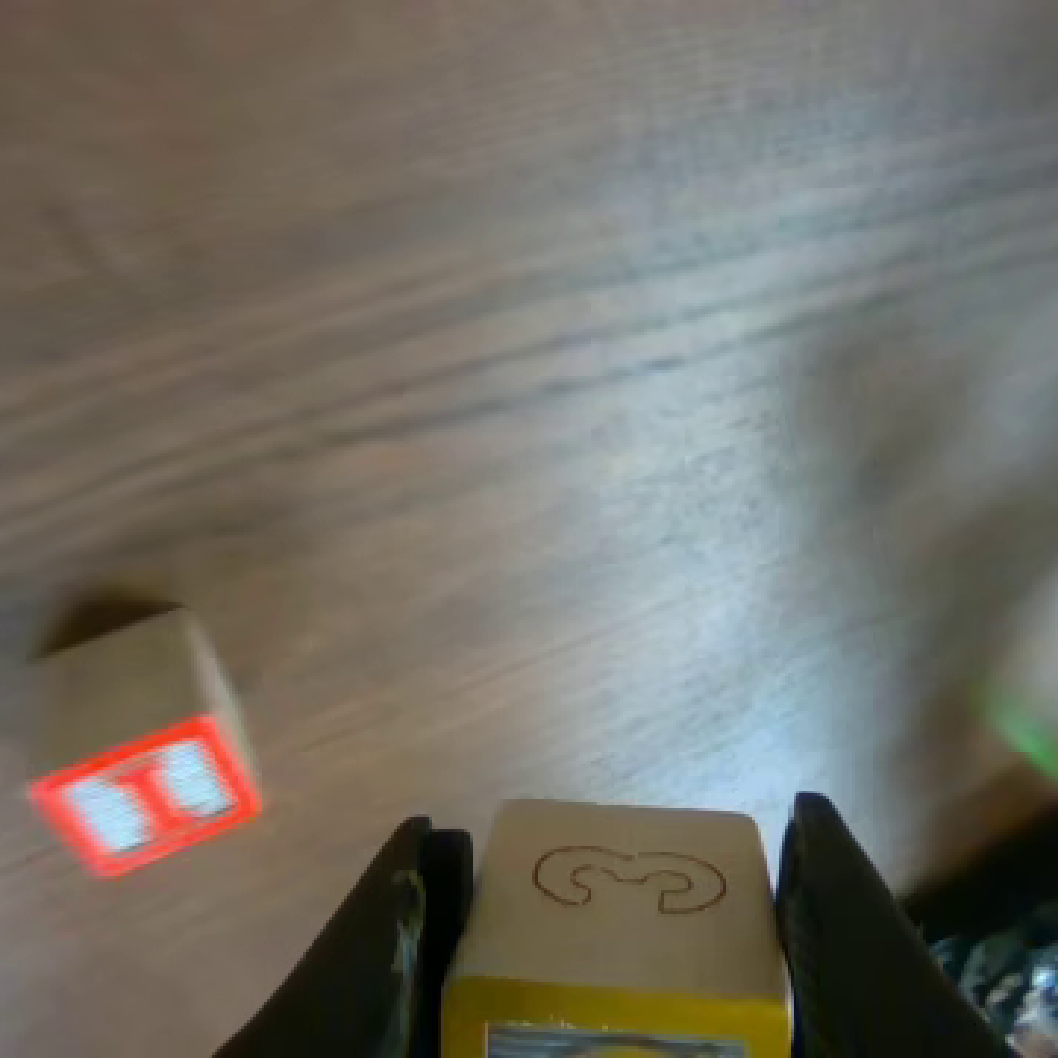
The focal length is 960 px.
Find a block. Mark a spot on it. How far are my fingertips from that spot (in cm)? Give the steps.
Where the fingertips would meet: at (581, 868), depth ≈ 9.5 cm
Block: at (621, 941), depth ≈ 8.0 cm
Ahead = object depth − fingertip depth = 8.0 − 9.5 = -1.5 cm
Right of the fingertips ≈ 0.4 cm
Down from the fingertips ≈ 0.1 cm
Total distance = √(ahead² + right² + down²) = √((-1.5)² + 0.4² + 0.1²) = 1.6 cm
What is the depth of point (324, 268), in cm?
16.0
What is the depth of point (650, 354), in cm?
19.9
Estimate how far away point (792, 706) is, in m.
0.30
